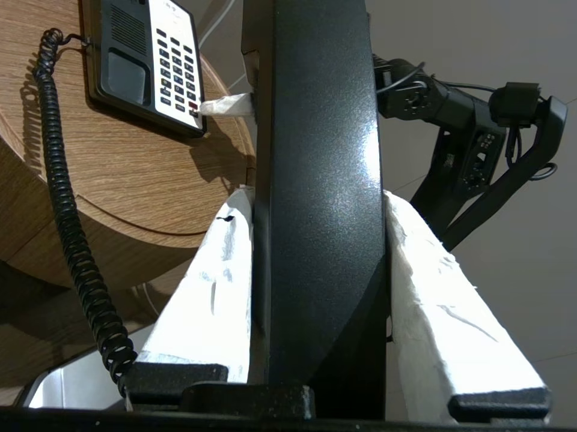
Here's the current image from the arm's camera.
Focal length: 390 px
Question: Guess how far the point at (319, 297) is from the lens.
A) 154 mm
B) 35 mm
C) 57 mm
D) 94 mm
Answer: D) 94 mm

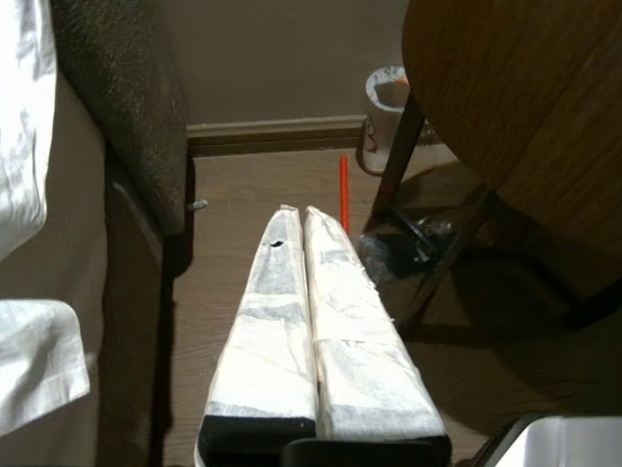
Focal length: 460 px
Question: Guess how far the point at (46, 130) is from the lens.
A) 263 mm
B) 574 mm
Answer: A) 263 mm

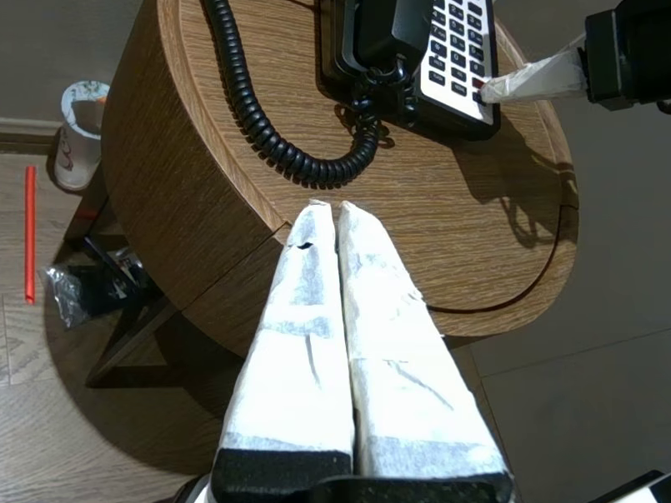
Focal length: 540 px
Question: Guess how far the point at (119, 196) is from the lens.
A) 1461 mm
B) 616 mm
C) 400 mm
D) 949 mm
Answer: C) 400 mm

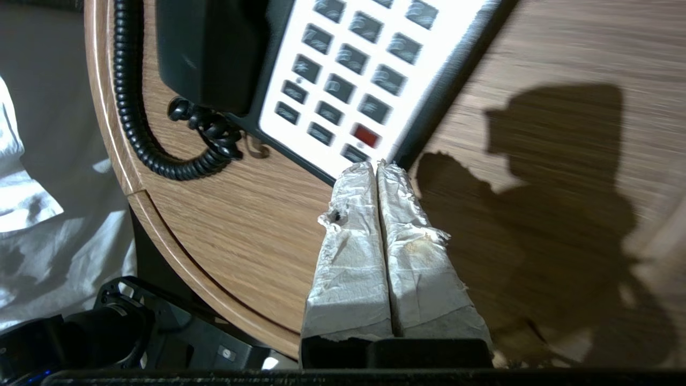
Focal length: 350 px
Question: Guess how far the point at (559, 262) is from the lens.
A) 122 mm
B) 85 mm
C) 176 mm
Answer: C) 176 mm

